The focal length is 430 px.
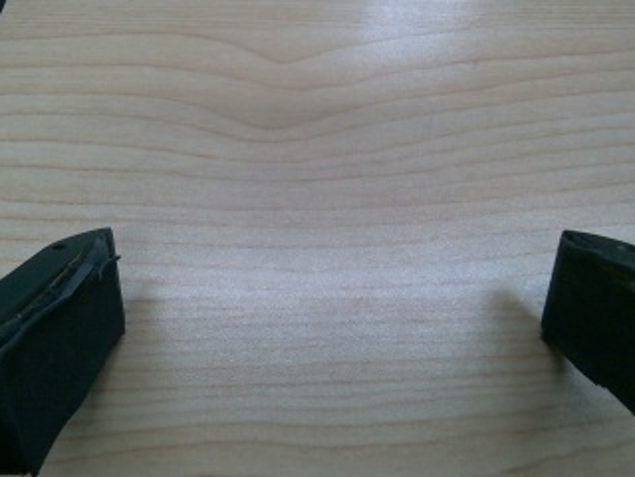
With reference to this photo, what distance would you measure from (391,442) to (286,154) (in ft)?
0.323

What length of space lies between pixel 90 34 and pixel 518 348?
0.204 metres

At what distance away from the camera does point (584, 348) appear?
0.295 ft

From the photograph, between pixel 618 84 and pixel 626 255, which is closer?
pixel 626 255

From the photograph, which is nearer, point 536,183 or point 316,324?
point 316,324

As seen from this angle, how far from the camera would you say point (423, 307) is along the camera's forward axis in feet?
0.435

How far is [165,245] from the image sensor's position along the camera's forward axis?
0.137 metres

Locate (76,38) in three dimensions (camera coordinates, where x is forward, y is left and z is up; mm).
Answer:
(178, 104, 86)

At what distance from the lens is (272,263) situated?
0.447 ft

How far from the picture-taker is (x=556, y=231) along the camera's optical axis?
0.147m

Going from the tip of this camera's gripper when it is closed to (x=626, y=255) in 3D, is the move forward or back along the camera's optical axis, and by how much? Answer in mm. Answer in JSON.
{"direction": "back", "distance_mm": 30}

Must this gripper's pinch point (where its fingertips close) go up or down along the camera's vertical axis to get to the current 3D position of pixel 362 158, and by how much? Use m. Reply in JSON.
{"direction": "up", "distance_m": 0.036}

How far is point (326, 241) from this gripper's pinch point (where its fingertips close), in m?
0.028

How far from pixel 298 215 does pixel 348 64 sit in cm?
7.3

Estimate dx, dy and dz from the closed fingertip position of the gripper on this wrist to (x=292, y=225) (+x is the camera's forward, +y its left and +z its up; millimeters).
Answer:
(29, 10, 12)

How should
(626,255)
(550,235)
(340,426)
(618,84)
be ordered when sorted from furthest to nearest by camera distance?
(618,84) → (550,235) → (340,426) → (626,255)

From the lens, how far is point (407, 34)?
186 mm

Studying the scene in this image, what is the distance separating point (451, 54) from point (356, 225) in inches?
3.60

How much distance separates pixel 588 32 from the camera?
192 mm

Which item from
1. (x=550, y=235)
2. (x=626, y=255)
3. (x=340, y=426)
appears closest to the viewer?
(x=626, y=255)

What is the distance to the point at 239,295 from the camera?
0.430 ft

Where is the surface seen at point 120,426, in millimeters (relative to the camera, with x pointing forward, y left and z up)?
(113, 54, -51)

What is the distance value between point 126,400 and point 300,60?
14.0 centimetres

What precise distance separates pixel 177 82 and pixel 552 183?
145mm

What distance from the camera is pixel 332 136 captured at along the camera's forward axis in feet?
0.524

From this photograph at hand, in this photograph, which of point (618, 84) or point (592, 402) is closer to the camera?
point (592, 402)

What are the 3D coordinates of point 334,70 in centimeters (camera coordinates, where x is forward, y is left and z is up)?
(17.5, -0.7, 6.8)
